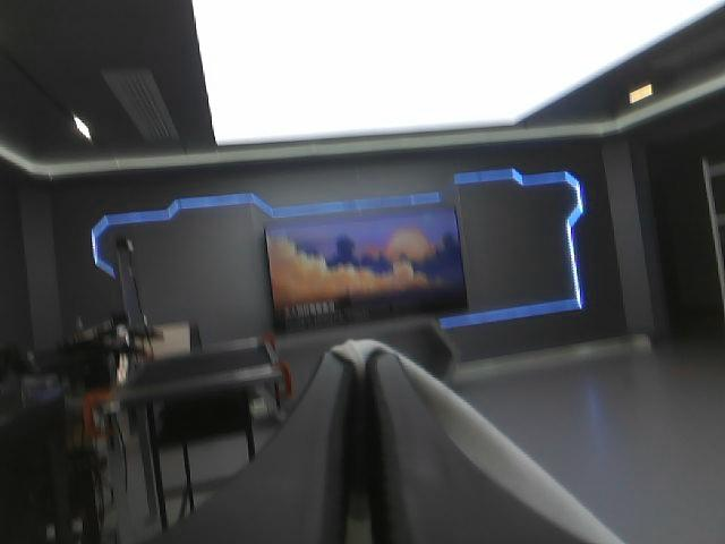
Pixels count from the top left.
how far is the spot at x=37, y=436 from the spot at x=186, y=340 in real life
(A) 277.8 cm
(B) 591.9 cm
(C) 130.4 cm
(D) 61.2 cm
(A) 277.8 cm
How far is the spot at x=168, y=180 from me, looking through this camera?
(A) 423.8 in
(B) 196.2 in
(B) 196.2 in
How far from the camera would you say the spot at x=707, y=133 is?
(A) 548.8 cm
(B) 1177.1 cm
(A) 548.8 cm
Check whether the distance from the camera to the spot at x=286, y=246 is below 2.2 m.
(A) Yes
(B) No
(B) No
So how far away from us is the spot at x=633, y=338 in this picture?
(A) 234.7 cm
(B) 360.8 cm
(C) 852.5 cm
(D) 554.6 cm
(D) 554.6 cm
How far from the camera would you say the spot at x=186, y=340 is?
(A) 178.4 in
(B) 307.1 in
(A) 178.4 in
